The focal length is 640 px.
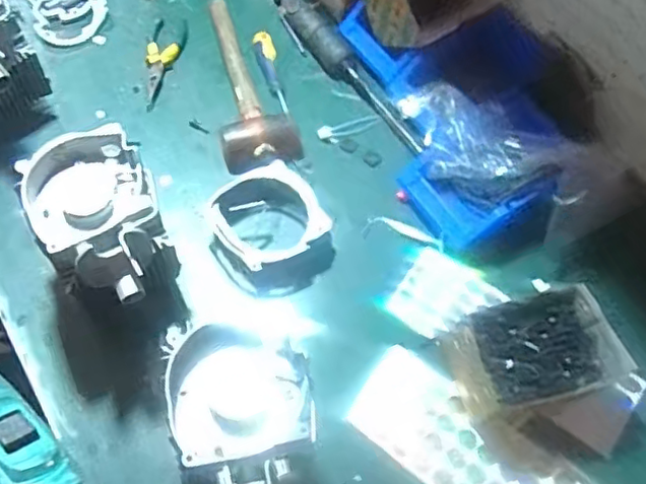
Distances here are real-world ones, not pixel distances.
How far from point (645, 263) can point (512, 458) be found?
0.881 ft

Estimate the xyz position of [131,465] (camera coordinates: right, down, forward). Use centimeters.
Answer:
(-20.6, 23.8, 67.2)

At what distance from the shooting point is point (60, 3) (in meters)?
0.901

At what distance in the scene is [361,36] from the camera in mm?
903

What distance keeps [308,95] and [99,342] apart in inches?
17.04

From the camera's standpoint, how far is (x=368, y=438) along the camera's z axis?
699mm

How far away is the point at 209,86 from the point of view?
0.886 m

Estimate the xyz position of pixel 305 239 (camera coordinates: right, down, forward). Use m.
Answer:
(-0.023, -0.003, 0.732)

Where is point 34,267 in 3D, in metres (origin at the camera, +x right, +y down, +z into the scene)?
(-0.356, 0.032, 0.743)

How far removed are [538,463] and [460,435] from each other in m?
0.081

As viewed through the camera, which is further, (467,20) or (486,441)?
(467,20)

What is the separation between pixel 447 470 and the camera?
69.8cm

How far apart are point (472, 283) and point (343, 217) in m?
0.170

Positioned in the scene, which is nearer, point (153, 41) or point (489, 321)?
point (489, 321)

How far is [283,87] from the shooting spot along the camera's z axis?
0.883 metres

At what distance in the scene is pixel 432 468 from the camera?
2.278ft

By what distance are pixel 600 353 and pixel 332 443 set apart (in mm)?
284

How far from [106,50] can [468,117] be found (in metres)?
0.519

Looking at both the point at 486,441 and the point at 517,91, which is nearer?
the point at 486,441

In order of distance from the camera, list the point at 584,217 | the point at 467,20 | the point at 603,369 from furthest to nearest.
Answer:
the point at 467,20
the point at 584,217
the point at 603,369

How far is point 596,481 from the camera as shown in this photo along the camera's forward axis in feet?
2.362

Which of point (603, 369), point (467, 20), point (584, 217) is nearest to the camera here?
point (603, 369)

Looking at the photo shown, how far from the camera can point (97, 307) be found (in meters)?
0.715
